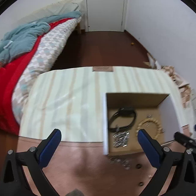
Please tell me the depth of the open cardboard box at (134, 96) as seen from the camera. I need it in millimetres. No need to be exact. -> It's roughly 197 millimetres from the lens.
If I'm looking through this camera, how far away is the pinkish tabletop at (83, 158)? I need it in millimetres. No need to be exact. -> Its depth is about 176 millimetres.
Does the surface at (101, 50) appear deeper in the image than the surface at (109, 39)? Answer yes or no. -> No
